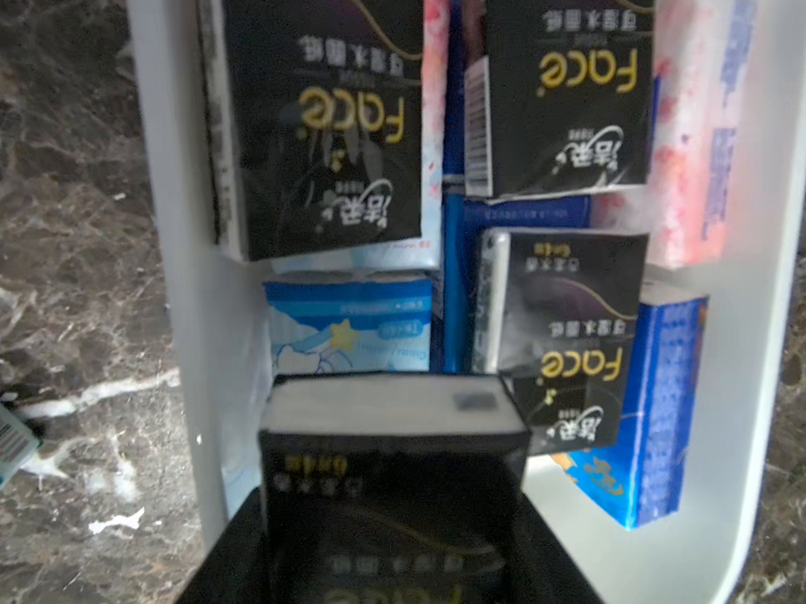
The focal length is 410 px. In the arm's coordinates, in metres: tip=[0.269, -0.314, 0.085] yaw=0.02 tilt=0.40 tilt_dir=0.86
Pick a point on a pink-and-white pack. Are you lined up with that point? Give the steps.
Pink-and-white pack: at (703, 108)
Where the gripper would land: (397, 506)
Offset right in the picture: about 0.092 m
Offset up in the picture: about 0.089 m
Picture right, in the arm's axes = (cos(yaw), sin(yaw)) = (cos(0.02), sin(0.02)) = (1.000, 0.020)
Picture up, in the arm's axes = (-sin(yaw), cos(yaw)) = (-0.020, 1.000)
Move = offset right * picture right + offset up * picture up = 0.092 * (1.000, 0.020) + 0.089 * (-0.020, 1.000) = (0.090, 0.091) m
Target = tip + move = (0.269, -0.314) + (0.090, 0.091) = (0.359, -0.223) m
Length of the move = sqrt(0.090^2 + 0.091^2) = 0.128 m
Lined up (within 0.02 m)? 0.128 >= 0.02, so no
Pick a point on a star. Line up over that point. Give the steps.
Star: at (343, 337)
Where the gripper would land: (397, 506)
Offset right in the picture: about -0.006 m
Offset up in the picture: about 0.027 m
Picture right, in the arm's axes = (cos(yaw), sin(yaw)) = (cos(0.02), sin(0.02)) = (1.000, 0.020)
Picture up, in the arm's axes = (-sin(yaw), cos(yaw)) = (-0.020, 1.000)
Move = offset right * picture right + offset up * picture up = -0.006 * (1.000, 0.020) + 0.027 * (-0.020, 1.000) = (-0.007, 0.027) m
Target = tip + move = (0.269, -0.314) + (-0.007, 0.027) = (0.262, -0.287) m
Length of the move = sqrt((-0.007)^2 + 0.027^2) = 0.028 m
Lined up already (within 0.02 m)? 0.028 >= 0.02, so no
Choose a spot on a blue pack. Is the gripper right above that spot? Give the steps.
Blue pack: at (660, 412)
Where the gripper would land: (397, 506)
Offset right in the picture: about 0.091 m
Offset up in the picture: about 0.002 m
Picture right, in the arm's axes = (cos(yaw), sin(yaw)) = (cos(0.02), sin(0.02)) = (1.000, 0.020)
Picture up, in the arm's axes = (-sin(yaw), cos(yaw)) = (-0.020, 1.000)
Move = offset right * picture right + offset up * picture up = 0.091 * (1.000, 0.020) + 0.002 * (-0.020, 1.000) = (0.091, 0.004) m
Target = tip + move = (0.269, -0.314) + (0.091, 0.004) = (0.360, -0.310) m
Length of the move = sqrt(0.091^2 + 0.004^2) = 0.091 m
Lined up (within 0.02 m)? 0.091 >= 0.02, so no
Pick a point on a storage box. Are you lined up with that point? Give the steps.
Storage box: at (774, 299)
Where the gripper would land: (397, 506)
Offset right in the picture: about 0.115 m
Offset up in the picture: about 0.039 m
Picture right, in the arm's axes = (cos(yaw), sin(yaw)) = (cos(0.02), sin(0.02)) = (1.000, 0.020)
Picture up, in the arm's axes = (-sin(yaw), cos(yaw)) = (-0.020, 1.000)
Move = offset right * picture right + offset up * picture up = 0.115 * (1.000, 0.020) + 0.039 * (-0.020, 1.000) = (0.114, 0.041) m
Target = tip + move = (0.269, -0.314) + (0.114, 0.041) = (0.383, -0.273) m
Length of the move = sqrt(0.114^2 + 0.041^2) = 0.121 m
Lined up (within 0.02 m)? 0.121 >= 0.02, so no
